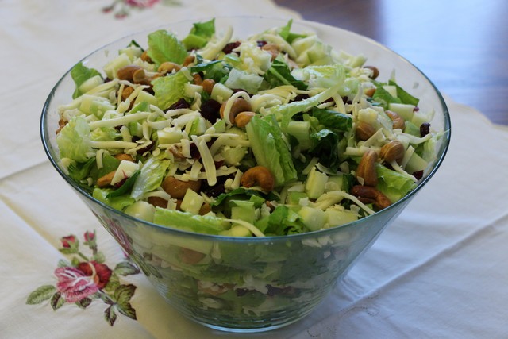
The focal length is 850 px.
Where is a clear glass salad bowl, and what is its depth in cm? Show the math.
Position in the image: (250, 262)
Edge pixels: (145, 271), (447, 109)
Span in the image = sqrt((447 - 145)^2 + (271 - 109)^2) = 343 px
Physical span: about 21.0 cm
Depth = focal length * physical span / span in the image = 850 * 21.0 / 343 = 52.0 cm
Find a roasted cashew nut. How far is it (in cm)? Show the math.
Position in the image: (371, 196)
Edge pixels: (351, 188), (390, 204)
Span in the image = sqrt((390 - 351)^2 + (204 - 188)^2) = 42 px
Physical span: about 2.6 cm
Depth = focal length * physical span / span in the image = 850 * 2.6 / 42 = 52.6 cm
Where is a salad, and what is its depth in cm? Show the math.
Position in the image: (244, 134)
Edge pixels: (59, 125), (437, 140)
Span in the image = sqrt((437 - 59)^2 + (140 - 125)^2) = 378 px
Physical span: about 24.1 cm
Depth = focal length * physical span / span in the image = 850 * 24.1 / 378 = 54.2 cm
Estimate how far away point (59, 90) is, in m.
0.616
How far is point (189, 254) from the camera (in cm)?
48.8
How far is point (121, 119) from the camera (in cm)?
54.8
